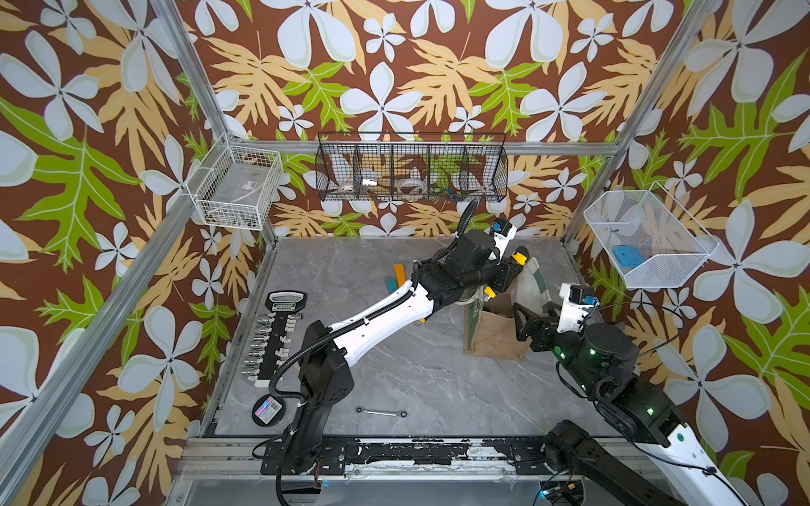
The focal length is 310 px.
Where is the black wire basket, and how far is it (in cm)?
(436, 166), 97.9 cm
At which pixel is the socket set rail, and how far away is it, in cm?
(280, 305), 101.3 cm
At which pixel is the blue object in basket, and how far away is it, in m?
(627, 256), 0.818 m
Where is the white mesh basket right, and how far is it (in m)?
(651, 240), 0.833 m
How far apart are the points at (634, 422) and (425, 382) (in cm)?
52.0
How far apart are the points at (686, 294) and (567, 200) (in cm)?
51.2
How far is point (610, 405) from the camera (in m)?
0.465
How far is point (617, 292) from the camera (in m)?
0.973
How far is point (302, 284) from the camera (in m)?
1.090
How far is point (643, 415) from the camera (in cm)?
44.1
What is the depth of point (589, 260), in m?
1.122
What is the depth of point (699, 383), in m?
0.694
